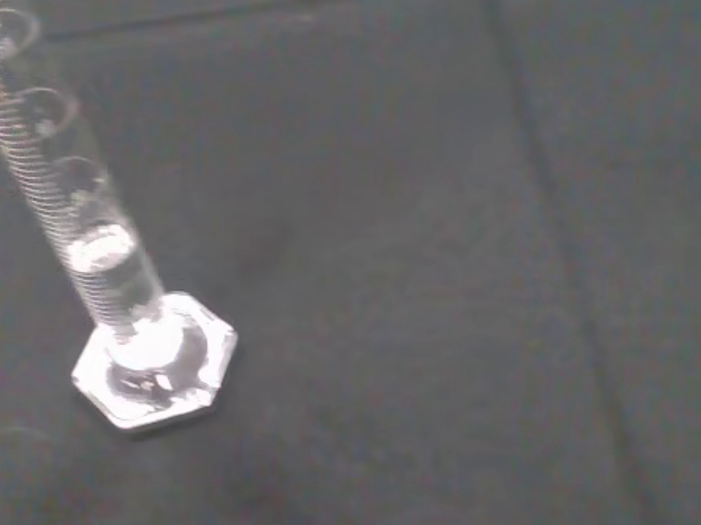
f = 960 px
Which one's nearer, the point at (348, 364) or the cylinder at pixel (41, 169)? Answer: the cylinder at pixel (41, 169)
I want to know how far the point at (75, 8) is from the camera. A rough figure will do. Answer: 0.55 m
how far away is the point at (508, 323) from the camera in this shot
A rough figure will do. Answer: 0.37 m
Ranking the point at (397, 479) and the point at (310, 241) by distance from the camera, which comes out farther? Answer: the point at (310, 241)
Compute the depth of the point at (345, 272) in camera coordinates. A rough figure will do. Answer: 0.39 m
